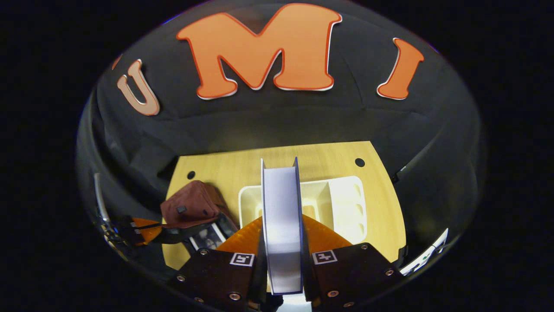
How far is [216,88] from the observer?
28.4cm

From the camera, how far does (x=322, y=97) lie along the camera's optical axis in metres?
0.336

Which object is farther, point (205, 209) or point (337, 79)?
point (205, 209)

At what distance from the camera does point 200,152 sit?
0.602 metres

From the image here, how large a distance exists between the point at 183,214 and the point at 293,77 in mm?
618

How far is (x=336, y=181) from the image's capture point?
34.9 cm

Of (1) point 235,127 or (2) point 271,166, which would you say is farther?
(2) point 271,166

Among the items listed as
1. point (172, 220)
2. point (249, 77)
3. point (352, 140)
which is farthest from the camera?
point (352, 140)

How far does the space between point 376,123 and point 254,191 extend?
0.543 m

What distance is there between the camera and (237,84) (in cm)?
28.5

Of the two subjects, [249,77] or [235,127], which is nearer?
[249,77]

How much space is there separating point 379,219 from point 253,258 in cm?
58.1

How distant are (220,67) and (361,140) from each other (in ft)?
2.216

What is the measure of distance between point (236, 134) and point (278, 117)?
0.177 metres

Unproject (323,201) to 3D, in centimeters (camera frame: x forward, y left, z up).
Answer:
(41.2, -14.6, -15.1)

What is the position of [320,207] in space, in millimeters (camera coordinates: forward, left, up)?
(459, -154, -195)

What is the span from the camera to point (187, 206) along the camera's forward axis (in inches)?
16.38

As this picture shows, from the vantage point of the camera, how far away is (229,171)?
0.613m

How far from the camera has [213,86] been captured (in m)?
0.279

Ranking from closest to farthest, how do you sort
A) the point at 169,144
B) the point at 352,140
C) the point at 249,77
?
the point at 249,77, the point at 169,144, the point at 352,140

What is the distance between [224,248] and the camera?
0.078 m

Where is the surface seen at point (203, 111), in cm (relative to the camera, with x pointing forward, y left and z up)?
(35.8, 22.7, 16.7)

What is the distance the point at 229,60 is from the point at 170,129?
36.9cm
